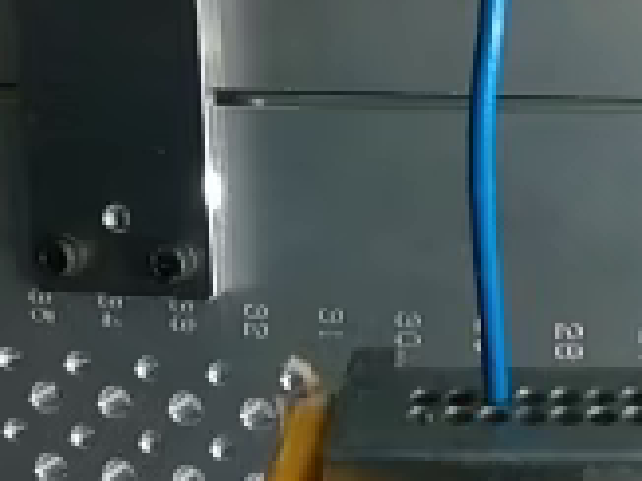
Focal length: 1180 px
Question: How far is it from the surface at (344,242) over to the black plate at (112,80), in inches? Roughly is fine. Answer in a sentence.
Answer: As the crow flies, the surface at (344,242) to the black plate at (112,80) is 3 in.

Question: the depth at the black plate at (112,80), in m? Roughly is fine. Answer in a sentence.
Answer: Looking through the camera, the black plate at (112,80) is about 0.30 m away.

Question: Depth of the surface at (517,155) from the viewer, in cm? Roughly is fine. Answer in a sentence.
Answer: From the viewpoint of this photo, the surface at (517,155) is 27 cm away.

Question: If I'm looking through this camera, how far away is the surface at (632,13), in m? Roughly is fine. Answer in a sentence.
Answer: The distance from the camera to the surface at (632,13) is 0.25 m.

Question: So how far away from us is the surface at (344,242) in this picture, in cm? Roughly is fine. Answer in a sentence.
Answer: From where the picture was taken, the surface at (344,242) is about 29 cm away.

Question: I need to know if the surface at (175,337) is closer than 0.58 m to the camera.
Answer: Yes

